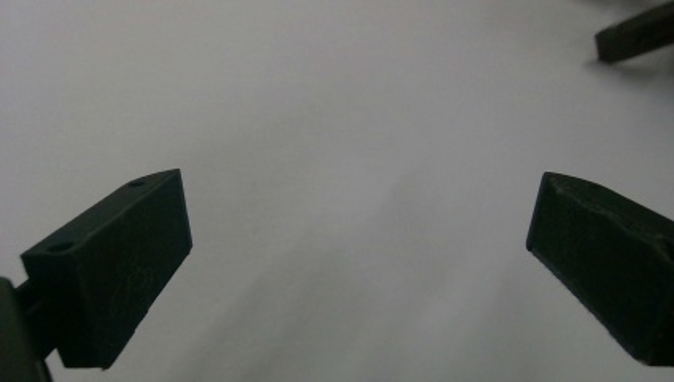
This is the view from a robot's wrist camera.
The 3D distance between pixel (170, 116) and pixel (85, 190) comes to 5 cm.
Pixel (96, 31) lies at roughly 22 cm from the camera.
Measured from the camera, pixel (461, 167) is 18 cm away.
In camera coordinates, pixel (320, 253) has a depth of 15 cm.
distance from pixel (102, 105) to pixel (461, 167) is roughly 20 cm
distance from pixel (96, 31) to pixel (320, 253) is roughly 20 cm
